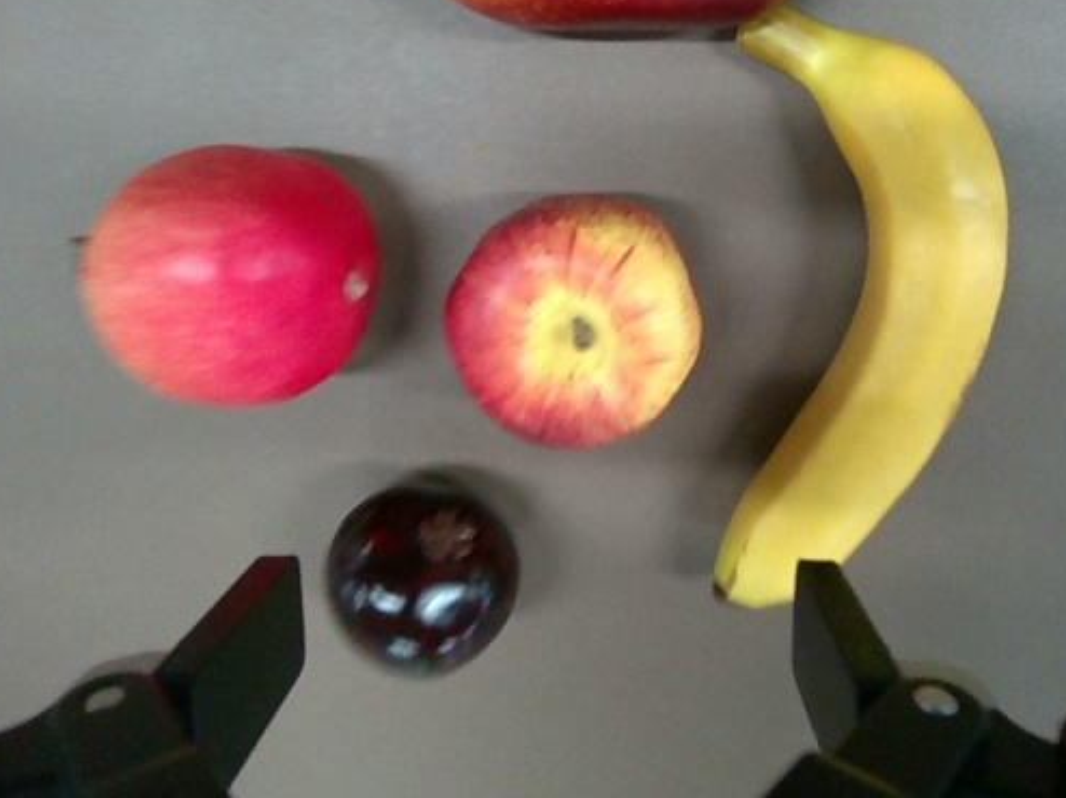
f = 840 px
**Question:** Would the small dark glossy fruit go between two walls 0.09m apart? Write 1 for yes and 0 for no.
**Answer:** 1

